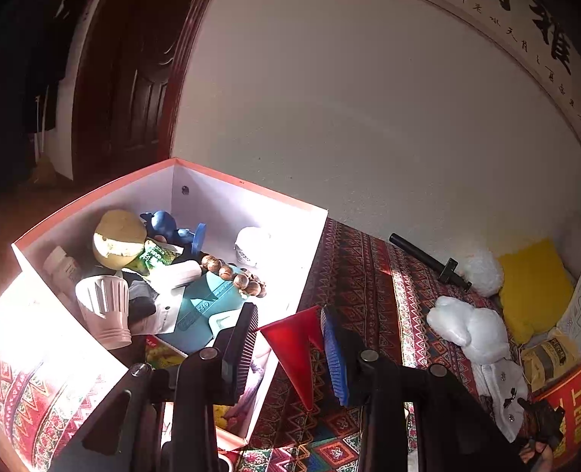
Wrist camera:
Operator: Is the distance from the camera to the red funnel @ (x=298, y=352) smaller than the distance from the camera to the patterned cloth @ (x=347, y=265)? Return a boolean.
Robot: True
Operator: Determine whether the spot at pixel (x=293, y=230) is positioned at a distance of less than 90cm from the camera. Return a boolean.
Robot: True
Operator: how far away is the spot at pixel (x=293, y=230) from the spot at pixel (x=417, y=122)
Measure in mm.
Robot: 518mm
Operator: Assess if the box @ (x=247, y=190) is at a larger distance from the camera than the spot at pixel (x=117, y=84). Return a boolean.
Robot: False
